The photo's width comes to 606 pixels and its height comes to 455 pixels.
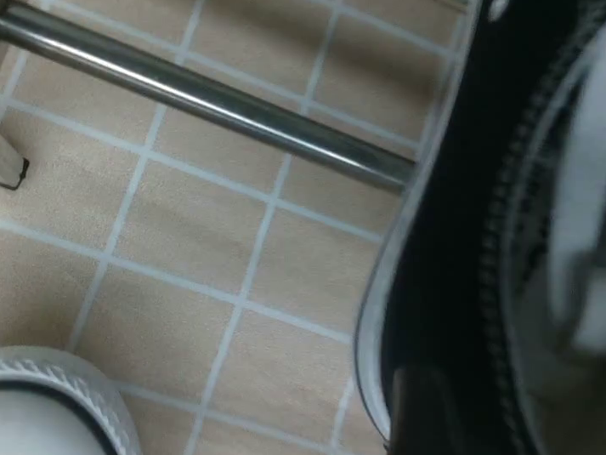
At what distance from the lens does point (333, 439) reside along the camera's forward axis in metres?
0.276

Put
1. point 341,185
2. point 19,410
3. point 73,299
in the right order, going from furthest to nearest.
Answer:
point 341,185, point 73,299, point 19,410

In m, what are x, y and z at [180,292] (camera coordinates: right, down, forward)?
(-0.043, 0.023, 0.270)

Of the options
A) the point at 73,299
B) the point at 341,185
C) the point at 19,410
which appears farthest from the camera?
the point at 341,185

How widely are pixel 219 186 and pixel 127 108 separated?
0.139 ft

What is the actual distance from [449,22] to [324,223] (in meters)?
0.097

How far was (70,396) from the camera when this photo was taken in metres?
0.215

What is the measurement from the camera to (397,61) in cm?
30.0

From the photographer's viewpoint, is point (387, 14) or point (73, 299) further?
point (387, 14)

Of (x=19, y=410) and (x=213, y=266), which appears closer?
(x=19, y=410)

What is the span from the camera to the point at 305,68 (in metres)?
0.292

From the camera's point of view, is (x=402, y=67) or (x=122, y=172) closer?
(x=122, y=172)

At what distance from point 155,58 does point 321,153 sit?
0.172 feet

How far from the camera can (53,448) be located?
20.5 cm

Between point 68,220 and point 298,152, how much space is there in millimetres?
94

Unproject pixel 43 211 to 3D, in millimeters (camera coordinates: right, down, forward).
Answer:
(-89, -6, 263)

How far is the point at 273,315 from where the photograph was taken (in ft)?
0.907

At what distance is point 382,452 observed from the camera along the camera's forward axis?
11.00 inches

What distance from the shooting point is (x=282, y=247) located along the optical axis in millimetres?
280

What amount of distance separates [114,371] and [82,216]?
0.178ft

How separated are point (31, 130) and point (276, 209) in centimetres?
9.0

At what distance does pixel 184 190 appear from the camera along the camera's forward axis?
0.275 meters

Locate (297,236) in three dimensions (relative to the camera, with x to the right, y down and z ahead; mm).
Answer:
(-2, 3, 282)
